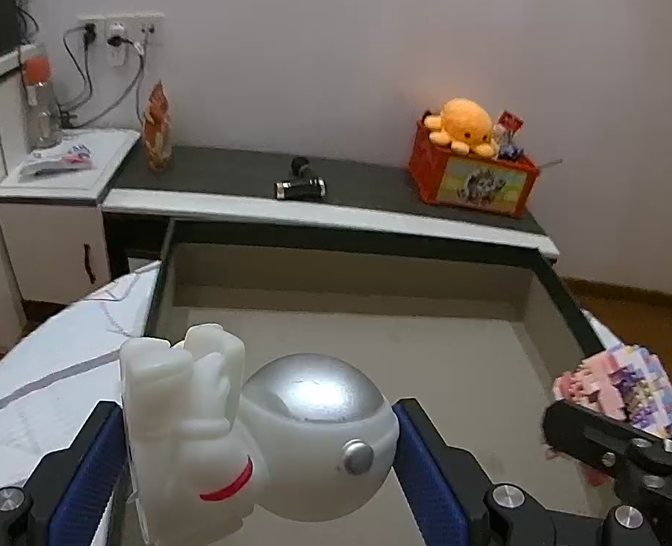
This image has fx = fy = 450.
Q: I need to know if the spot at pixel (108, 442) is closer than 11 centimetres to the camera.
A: Yes.
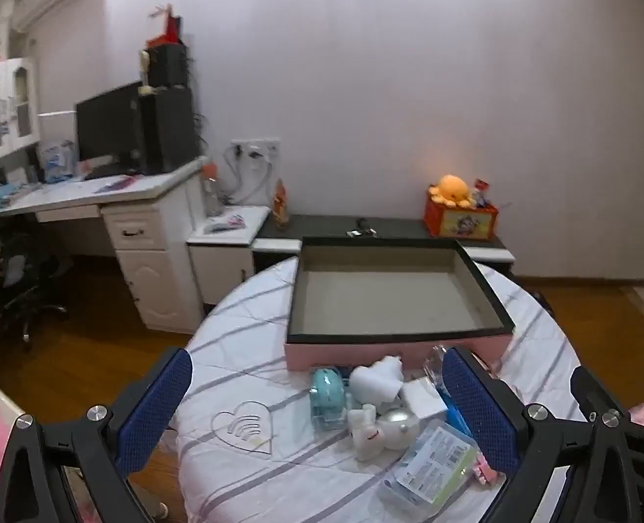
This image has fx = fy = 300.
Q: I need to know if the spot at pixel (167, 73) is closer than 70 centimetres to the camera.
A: No.
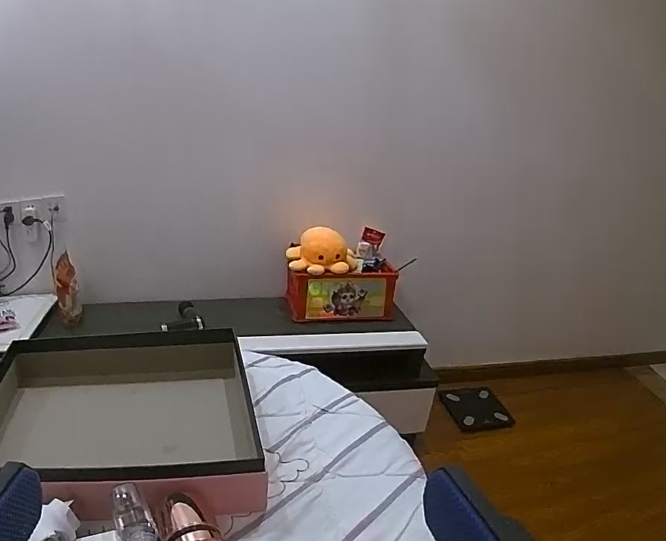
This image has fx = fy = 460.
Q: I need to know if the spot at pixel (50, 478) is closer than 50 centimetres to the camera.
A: Yes.
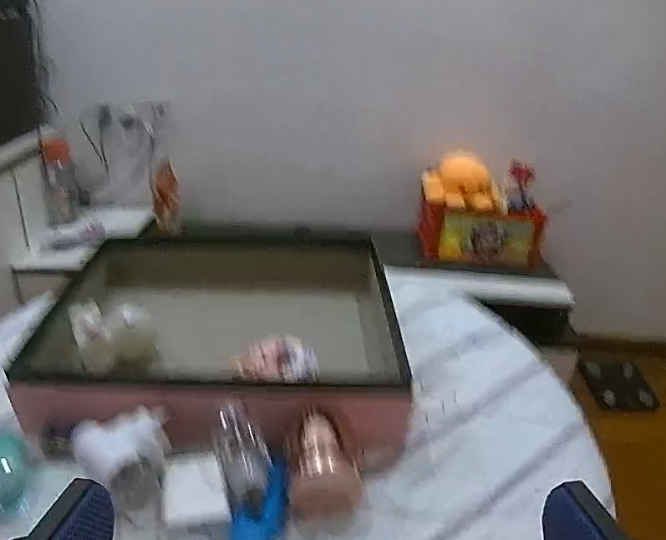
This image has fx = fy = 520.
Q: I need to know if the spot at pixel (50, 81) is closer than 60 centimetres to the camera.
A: No.
